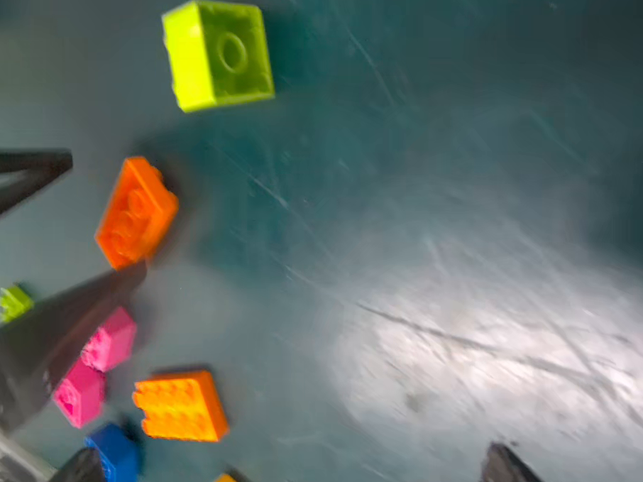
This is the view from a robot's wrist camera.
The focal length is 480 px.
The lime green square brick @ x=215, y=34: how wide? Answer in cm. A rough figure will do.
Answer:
4 cm
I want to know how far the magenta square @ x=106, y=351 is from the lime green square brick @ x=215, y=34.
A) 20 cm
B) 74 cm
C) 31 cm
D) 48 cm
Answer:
A
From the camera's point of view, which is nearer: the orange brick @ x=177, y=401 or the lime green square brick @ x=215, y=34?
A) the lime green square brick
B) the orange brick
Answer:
A
